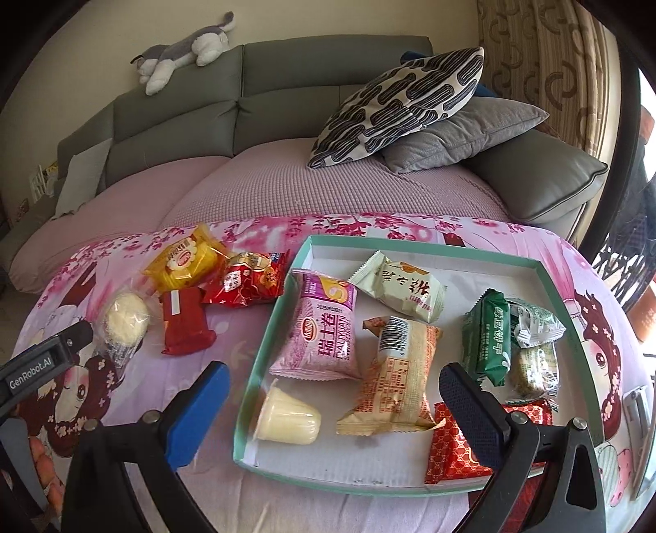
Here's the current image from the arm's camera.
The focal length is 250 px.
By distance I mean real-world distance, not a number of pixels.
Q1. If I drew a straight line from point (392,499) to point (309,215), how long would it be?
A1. Estimated: 14.1 in.

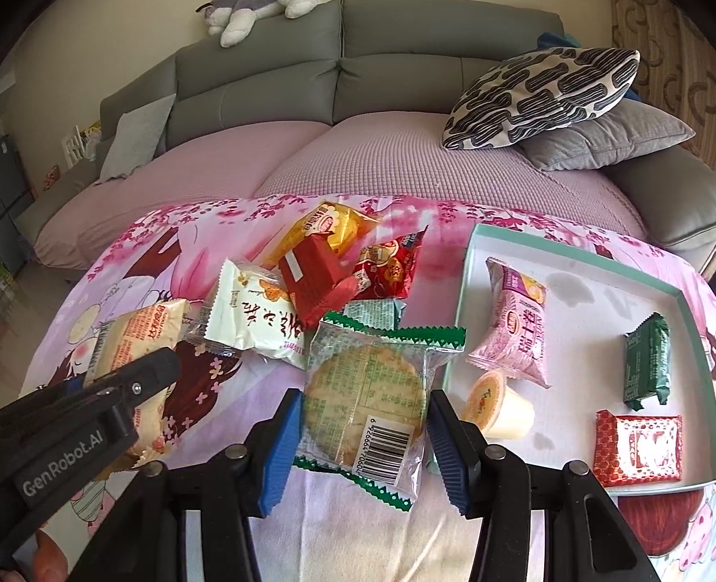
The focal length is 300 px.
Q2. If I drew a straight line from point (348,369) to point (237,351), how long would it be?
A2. Estimated: 6.2 in.

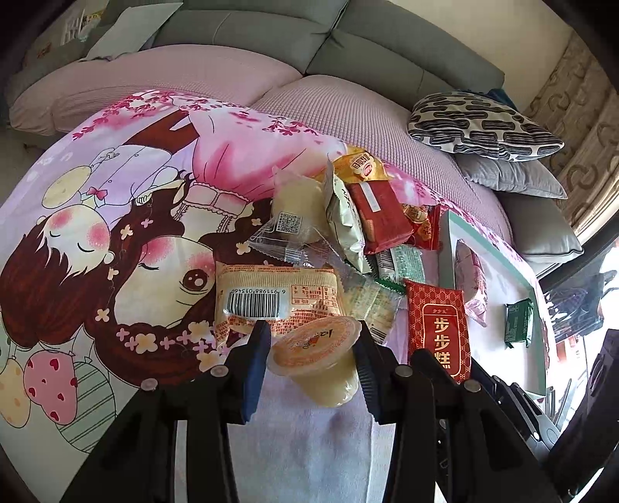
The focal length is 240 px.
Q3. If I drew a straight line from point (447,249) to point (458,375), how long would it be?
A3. Estimated: 6.8 in.

